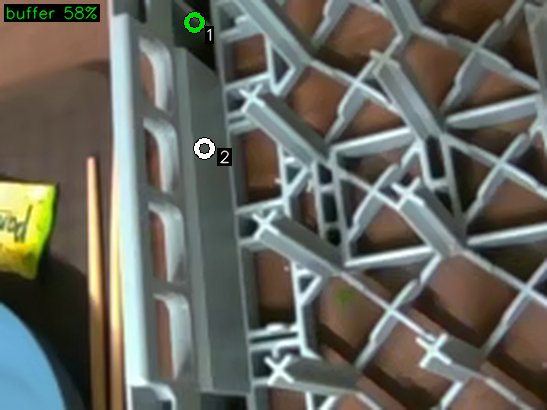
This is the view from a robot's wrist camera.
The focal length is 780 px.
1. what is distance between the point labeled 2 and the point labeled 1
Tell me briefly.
About 69 millimetres.
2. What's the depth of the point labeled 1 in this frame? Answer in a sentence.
It's about 392 millimetres away.
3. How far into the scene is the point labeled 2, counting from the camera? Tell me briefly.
Roughly 371 millimetres from the viewpoint.
